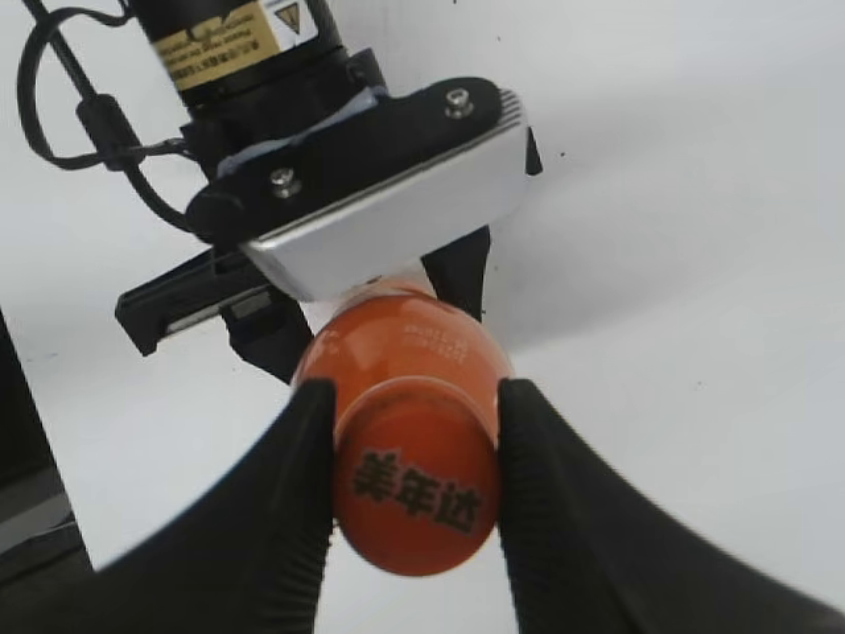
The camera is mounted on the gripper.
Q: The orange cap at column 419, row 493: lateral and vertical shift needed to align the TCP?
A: left 0.000 m, down 0.009 m
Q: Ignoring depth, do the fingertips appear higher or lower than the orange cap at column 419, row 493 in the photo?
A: higher
